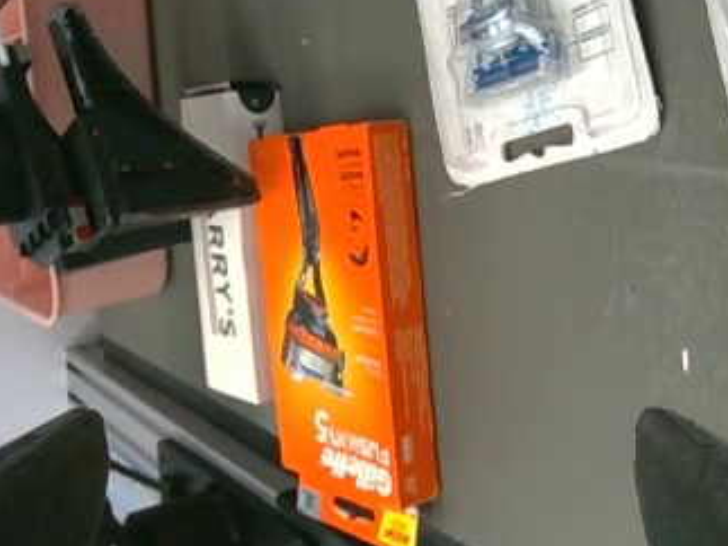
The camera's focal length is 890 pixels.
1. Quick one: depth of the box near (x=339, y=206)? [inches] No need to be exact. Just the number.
16
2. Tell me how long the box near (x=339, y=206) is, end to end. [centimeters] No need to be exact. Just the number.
20
